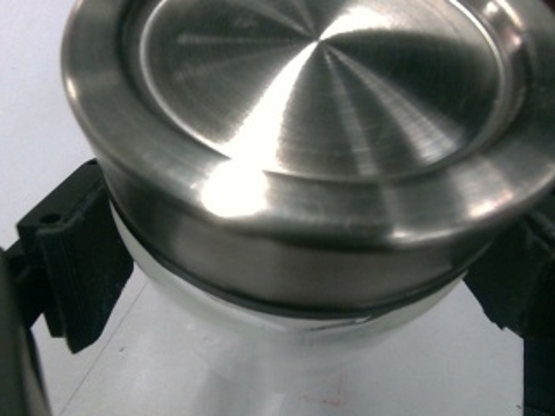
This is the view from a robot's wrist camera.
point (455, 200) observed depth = 5.3 cm.
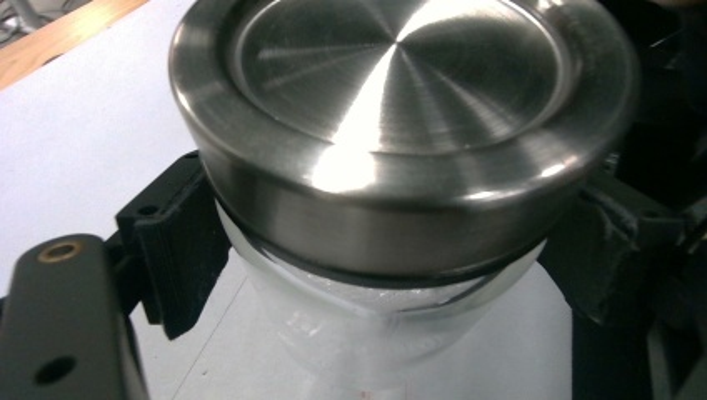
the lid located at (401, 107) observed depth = 6.2 cm.
